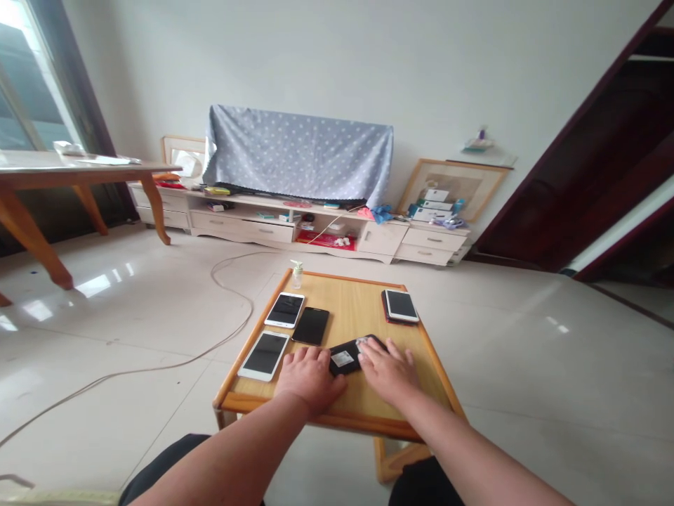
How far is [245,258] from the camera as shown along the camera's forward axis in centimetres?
177.4

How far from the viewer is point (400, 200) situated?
2209 millimetres

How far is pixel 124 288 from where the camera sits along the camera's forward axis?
1.327m

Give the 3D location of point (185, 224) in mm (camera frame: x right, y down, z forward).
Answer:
(-1428, -358, 1972)

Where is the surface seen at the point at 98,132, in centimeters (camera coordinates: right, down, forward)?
(-193.7, -130.1, 168.4)

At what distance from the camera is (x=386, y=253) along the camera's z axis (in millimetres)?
2058

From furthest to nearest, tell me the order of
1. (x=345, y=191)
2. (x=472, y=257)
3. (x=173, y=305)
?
(x=472, y=257) → (x=345, y=191) → (x=173, y=305)

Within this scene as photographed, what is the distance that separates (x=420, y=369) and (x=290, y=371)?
0.919 feet

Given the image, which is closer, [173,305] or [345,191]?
[173,305]

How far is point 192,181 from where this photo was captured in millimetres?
1888

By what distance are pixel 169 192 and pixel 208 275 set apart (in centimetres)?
107.0

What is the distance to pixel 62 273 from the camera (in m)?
1.132

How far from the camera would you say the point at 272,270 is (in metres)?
1.620

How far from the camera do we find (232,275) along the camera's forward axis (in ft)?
4.994

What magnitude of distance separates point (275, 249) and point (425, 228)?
4.114 ft

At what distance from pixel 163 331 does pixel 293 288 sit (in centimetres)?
80.8

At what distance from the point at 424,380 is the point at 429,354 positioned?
8.6cm

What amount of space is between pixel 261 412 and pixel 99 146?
9.335 feet

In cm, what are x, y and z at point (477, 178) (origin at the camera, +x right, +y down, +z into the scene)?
(117.9, -83.9, 209.0)

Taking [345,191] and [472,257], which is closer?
[345,191]

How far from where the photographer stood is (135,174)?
126.0 cm

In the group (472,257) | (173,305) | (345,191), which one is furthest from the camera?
(472,257)
